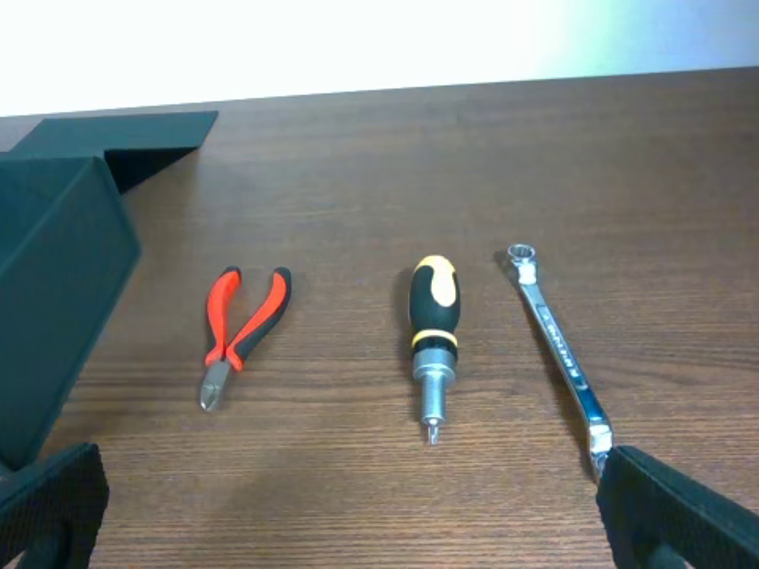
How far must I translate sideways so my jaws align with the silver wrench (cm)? right 11.6
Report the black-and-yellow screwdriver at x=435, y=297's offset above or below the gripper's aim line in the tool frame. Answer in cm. down 5.7
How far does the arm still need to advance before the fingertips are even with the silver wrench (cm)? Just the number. 25.9
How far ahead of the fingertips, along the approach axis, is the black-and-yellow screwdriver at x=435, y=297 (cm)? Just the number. 18.8
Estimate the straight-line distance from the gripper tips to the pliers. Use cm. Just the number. 20.9
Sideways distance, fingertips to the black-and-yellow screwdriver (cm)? right 4.6
